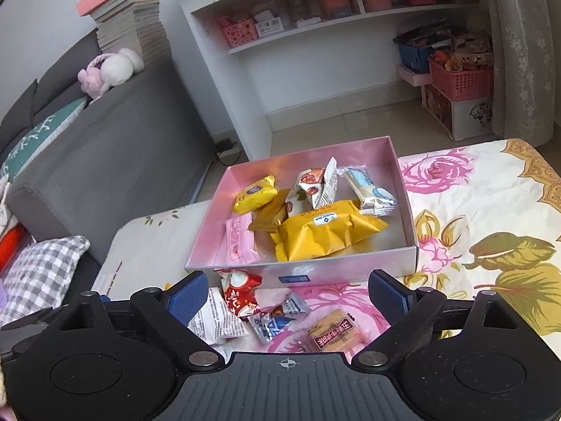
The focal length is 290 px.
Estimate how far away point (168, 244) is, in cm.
41.3
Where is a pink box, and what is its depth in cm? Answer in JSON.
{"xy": [347, 264], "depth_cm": 25.7}
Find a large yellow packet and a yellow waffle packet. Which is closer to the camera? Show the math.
Large yellow packet: pixel (323, 231), depth ≈ 28.7 cm
Yellow waffle packet: pixel (257, 194), depth ≈ 36.8 cm
Comparison: 28.7 < 36.8
Closer to the camera: large yellow packet
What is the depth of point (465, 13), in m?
0.726
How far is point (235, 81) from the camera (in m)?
0.881
